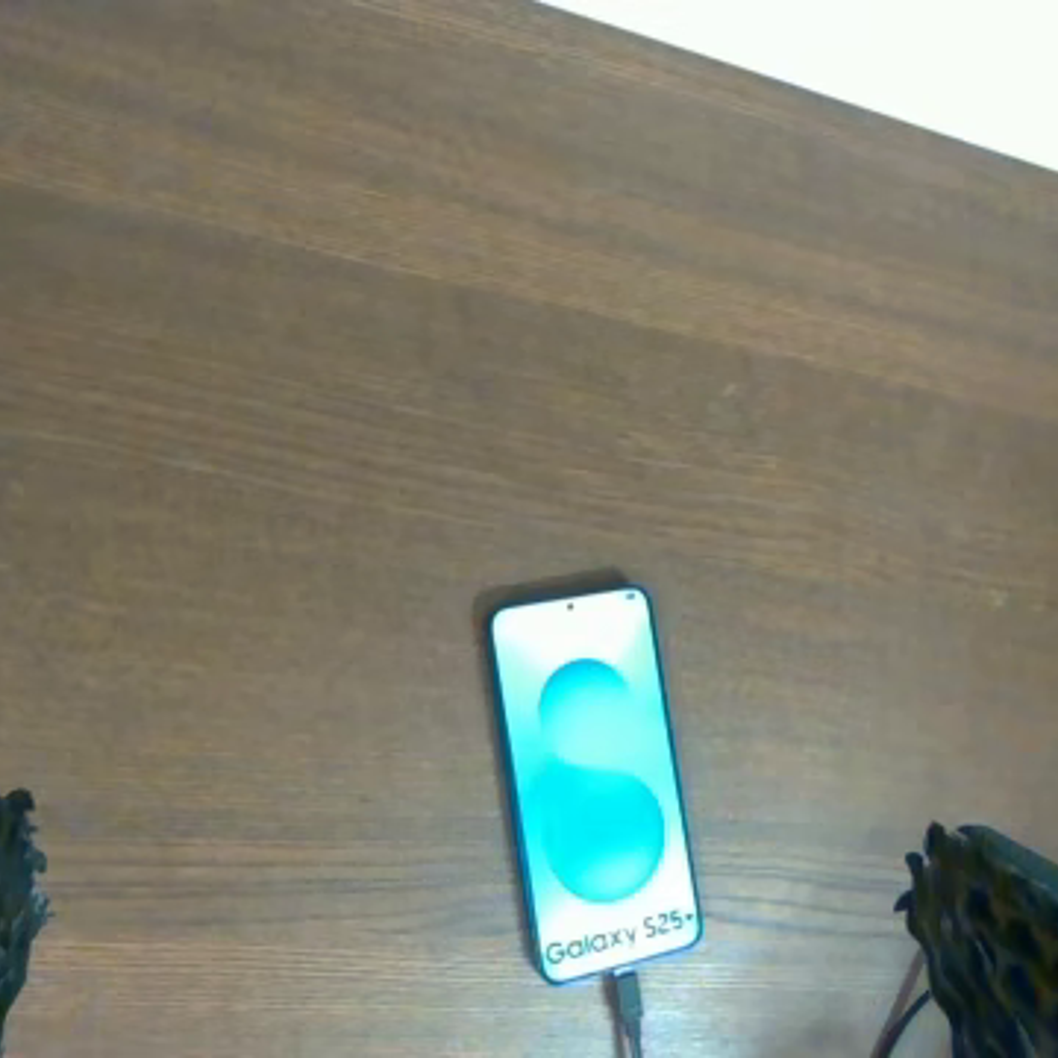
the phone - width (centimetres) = 7
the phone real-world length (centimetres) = 16
